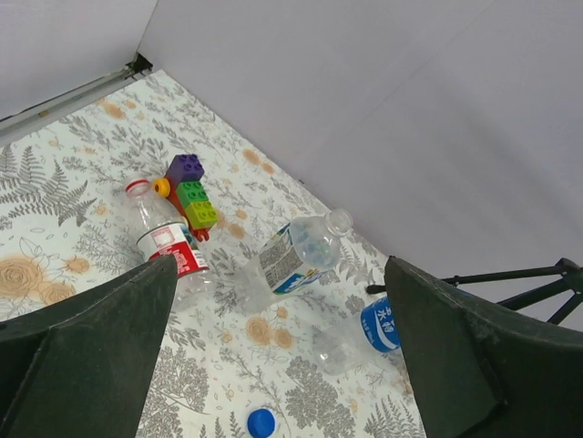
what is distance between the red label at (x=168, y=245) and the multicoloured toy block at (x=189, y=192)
103 mm

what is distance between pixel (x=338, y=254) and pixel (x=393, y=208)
382 mm

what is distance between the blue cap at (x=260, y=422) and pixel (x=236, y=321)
122 mm

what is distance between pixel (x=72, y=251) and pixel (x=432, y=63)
596 mm

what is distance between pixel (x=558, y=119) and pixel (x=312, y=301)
516 mm

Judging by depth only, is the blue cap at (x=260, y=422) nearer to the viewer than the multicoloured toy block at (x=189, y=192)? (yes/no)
yes

